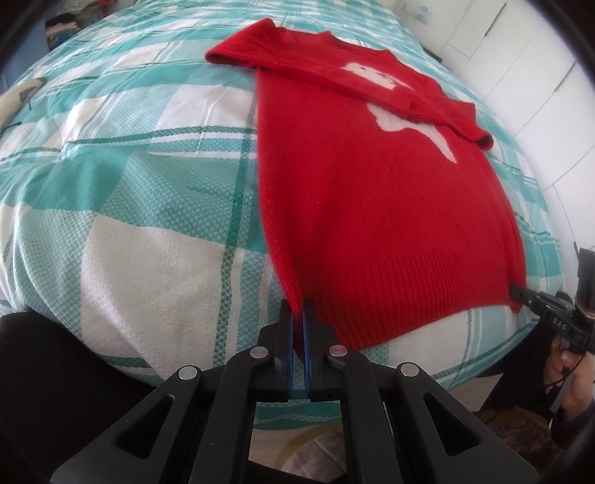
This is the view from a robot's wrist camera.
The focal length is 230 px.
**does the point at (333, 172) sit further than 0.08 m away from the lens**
Yes

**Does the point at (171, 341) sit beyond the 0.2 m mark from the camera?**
No

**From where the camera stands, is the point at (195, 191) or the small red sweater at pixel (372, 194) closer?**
point at (195, 191)

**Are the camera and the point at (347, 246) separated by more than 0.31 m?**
No

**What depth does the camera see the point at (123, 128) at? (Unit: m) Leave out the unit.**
0.142

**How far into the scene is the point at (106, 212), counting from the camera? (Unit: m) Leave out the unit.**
0.098

